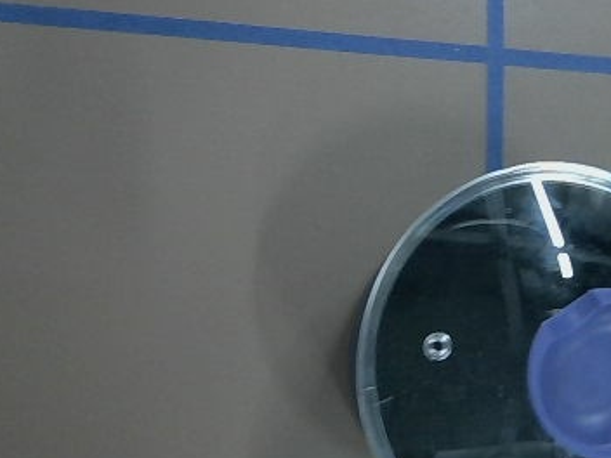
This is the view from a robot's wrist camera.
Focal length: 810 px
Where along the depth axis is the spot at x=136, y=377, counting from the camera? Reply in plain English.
The z-distance from the camera to the spot at x=136, y=377 is 40.9cm.

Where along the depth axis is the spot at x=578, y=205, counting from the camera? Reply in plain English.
The z-distance from the camera to the spot at x=578, y=205 is 35.8cm.

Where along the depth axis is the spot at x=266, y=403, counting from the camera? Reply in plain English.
The z-distance from the camera to the spot at x=266, y=403 is 41.2cm.

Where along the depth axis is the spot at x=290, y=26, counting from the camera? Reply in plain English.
The z-distance from the camera to the spot at x=290, y=26 is 43.4cm.

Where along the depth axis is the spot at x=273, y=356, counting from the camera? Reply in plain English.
The z-distance from the camera to the spot at x=273, y=356 is 41.5cm.

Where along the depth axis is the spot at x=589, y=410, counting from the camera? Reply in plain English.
The z-distance from the camera to the spot at x=589, y=410 is 29.1cm.

